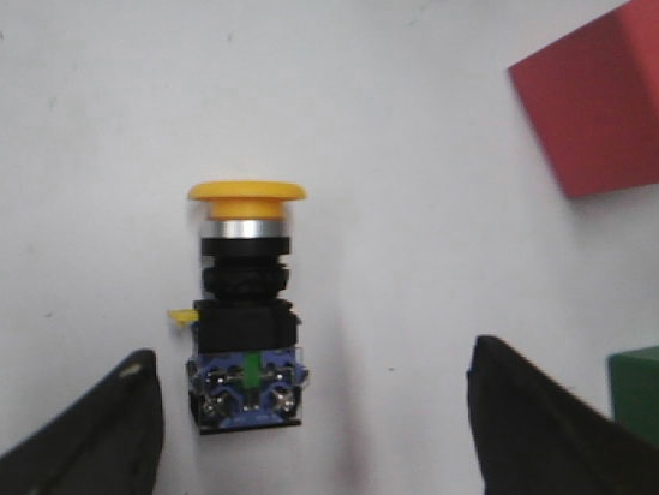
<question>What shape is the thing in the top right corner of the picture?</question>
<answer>It is boxy, with flat sides and straight edges.</answer>
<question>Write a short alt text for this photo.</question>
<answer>A yellow-topped push button switch lies on a pale surface, with dark gripper fingers below and red and green objects at the right edge.</answer>
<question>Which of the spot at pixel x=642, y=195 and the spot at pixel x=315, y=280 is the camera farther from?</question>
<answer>the spot at pixel x=642, y=195</answer>
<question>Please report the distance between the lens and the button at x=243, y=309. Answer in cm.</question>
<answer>17.8 cm</answer>
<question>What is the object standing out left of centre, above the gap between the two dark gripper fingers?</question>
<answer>A push button switch</answer>
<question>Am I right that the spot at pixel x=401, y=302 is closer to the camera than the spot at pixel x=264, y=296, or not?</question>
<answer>no</answer>
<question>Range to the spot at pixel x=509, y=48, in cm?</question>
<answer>24.2 cm</answer>
